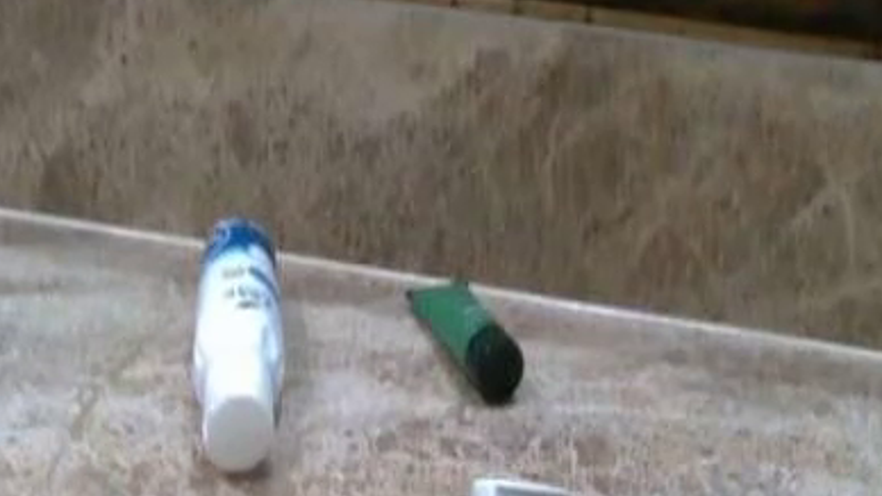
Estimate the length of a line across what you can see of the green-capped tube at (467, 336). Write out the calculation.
Real size ≈ 2.9 cm
Opposite edges: (446, 355), (491, 317)
Size in the image = √((491 − 446)² + (355 − 317)²) = 59 px
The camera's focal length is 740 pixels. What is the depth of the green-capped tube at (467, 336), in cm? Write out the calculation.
Distance = focal length × real size / size in the image = 740 × 2.9 / 59 = 36.4 cm
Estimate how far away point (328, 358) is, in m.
0.37
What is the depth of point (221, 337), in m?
0.30
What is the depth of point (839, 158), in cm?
40.7
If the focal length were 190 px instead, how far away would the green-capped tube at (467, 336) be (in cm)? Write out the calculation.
Distance = focal length × real size / size in the image = 190 × 2.9 / 59 = 9.3 cm
